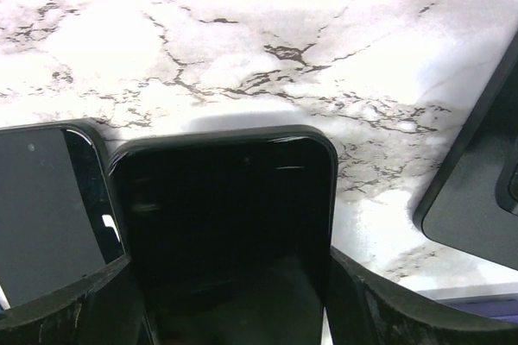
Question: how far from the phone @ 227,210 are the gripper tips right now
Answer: 0.031m, roughly.

